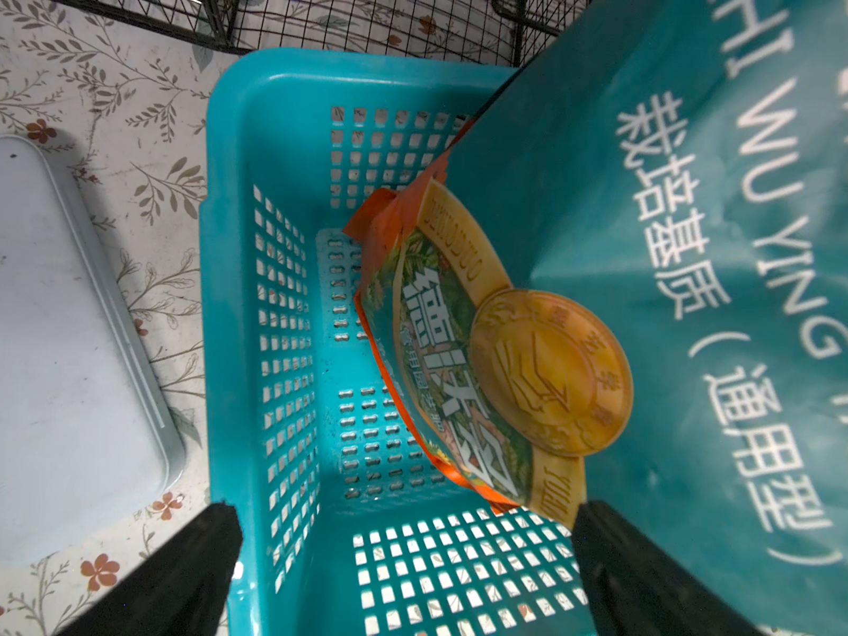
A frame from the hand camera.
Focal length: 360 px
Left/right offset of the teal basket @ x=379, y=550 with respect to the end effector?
left 0.013 metres

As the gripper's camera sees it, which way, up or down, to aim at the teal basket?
down

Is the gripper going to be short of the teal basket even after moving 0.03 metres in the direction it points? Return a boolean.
true

